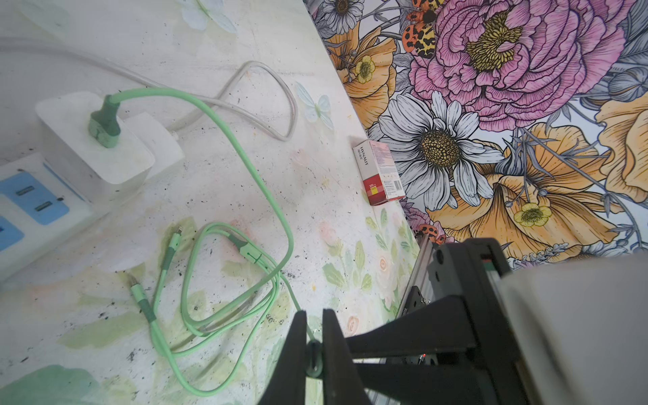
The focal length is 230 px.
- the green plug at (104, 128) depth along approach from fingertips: 6.9cm
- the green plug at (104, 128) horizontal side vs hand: left
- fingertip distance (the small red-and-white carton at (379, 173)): 42.5cm
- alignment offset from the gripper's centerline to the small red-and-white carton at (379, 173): right: 13.3cm; down: 9.2cm
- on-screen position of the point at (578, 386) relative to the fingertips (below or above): below
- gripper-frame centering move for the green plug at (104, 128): left: 12.1cm; up: 6.2cm
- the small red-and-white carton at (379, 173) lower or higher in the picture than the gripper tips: higher
